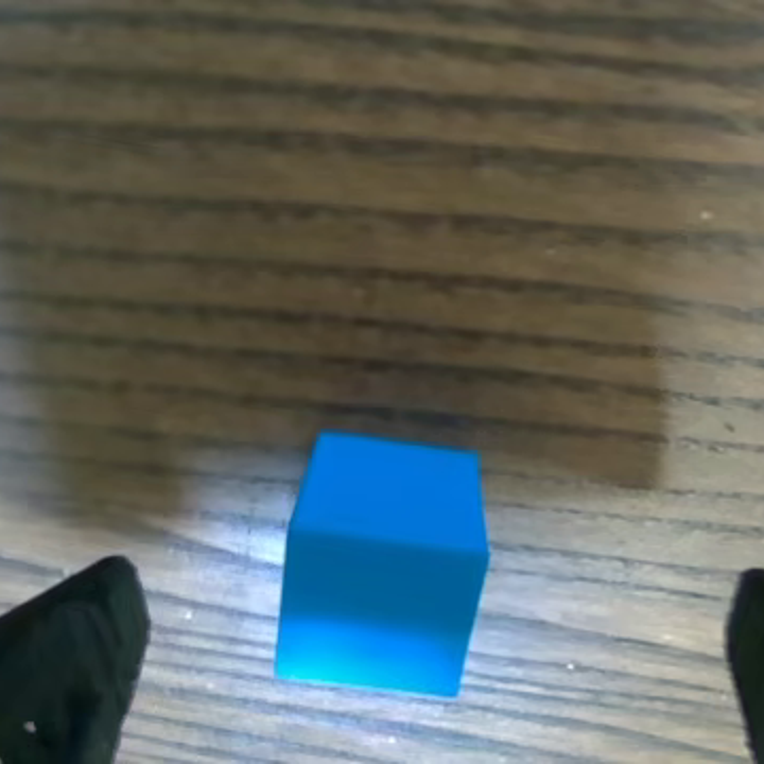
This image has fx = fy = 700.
**Before I do anything, I need to know how wide the blue cube is. I need it in meters.**
0.026

**Give me the range from the camera to the blue cube. I need it in meters.**
0.090

